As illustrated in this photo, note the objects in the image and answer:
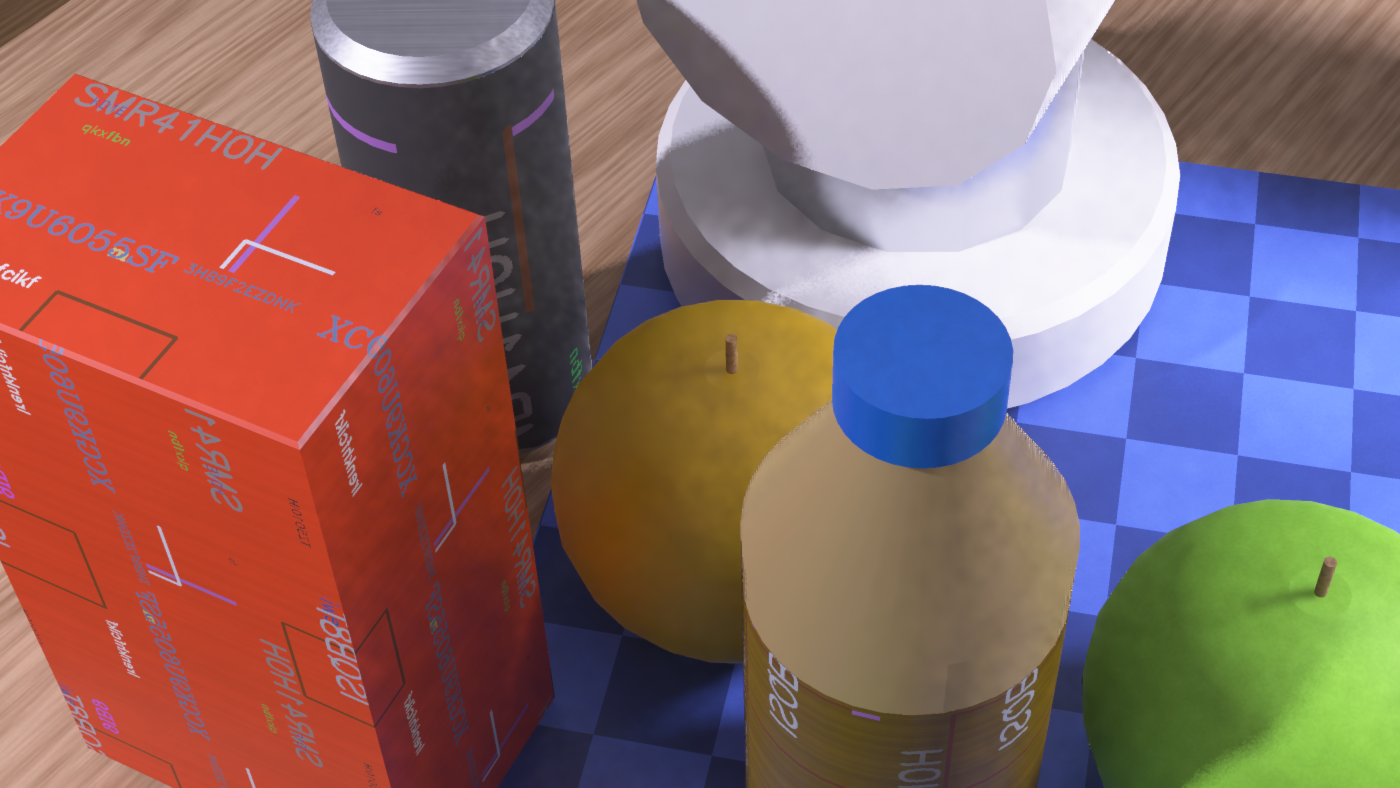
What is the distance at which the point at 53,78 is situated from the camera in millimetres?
651

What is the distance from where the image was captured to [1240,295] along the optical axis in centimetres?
57.9

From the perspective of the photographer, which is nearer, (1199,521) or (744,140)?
(1199,521)

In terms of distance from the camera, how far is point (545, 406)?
1.760 feet

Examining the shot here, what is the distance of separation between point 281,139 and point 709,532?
0.792 ft

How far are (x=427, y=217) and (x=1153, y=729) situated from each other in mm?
176

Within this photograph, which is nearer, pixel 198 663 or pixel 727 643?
pixel 198 663

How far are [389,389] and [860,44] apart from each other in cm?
15.7

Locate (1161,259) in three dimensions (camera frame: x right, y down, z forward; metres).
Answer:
(0.121, -0.035, 0.562)

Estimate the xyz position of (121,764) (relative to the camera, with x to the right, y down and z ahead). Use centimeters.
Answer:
(-13.4, 8.6, 49.4)

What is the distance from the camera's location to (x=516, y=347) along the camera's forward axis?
0.515 m

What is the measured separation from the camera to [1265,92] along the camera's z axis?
0.632 meters

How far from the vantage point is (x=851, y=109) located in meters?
0.489

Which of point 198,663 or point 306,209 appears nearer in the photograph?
point 306,209

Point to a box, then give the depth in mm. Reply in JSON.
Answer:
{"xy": [259, 458], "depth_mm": 356}

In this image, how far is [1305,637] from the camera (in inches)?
16.39

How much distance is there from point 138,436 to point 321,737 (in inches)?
3.40

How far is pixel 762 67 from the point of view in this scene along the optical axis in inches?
19.44
